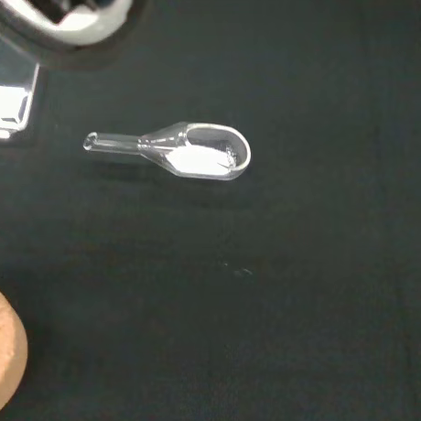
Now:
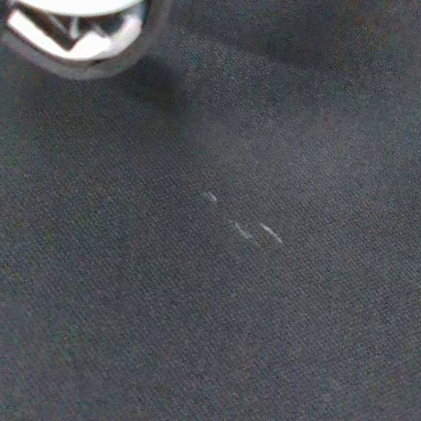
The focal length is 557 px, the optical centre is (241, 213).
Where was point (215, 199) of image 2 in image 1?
[226, 264]
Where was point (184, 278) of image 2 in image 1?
[223, 293]
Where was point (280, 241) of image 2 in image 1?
[252, 273]
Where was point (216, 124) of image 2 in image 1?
[219, 237]
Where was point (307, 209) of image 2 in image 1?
[258, 259]
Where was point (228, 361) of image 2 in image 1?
[245, 316]
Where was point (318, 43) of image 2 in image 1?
[247, 197]
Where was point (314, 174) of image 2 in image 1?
[258, 246]
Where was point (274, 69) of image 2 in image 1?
[234, 211]
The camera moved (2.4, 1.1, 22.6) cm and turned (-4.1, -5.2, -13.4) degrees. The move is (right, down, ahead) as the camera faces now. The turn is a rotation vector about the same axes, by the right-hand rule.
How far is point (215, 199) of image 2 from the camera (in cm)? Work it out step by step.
Same point in image 1: (226, 264)
Lens distortion: small
Corrected for the turn = (226, 264) rotated by (4.1, 5.2, 13.4) degrees = (269, 225)
Parallax in x = 269 − 215 = 54 px
Pixels from centre = 269 − 241 = 28 px
Depth = (focal length × move right − pixels from centre × move ahead) ÷ parallax = (557 × 2.4 − 28 × 22.6) ÷ 54 = (1336.8 − 632.8) ÷ 54 = 704 ÷ 54 = 13.0 cm
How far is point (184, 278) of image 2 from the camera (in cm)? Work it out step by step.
Same point in image 1: (223, 293)
Lens distortion: small
Corrected for the turn = (223, 293) rotated by (4.1, 5.2, 13.4) degrees = (260, 253)
Parallax in x = 260 − 184 = 76 px
Pixels from centre = 260 − 241 = 19 px
Depth = (focal length × move right − pixels from centre × move ahead) ÷ parallax = (557 × 2.4 − 19 × 22.6) ÷ 76 = (1336.8 − 429.4) ÷ 76 = 907.4 ÷ 76 = 11.9 cm
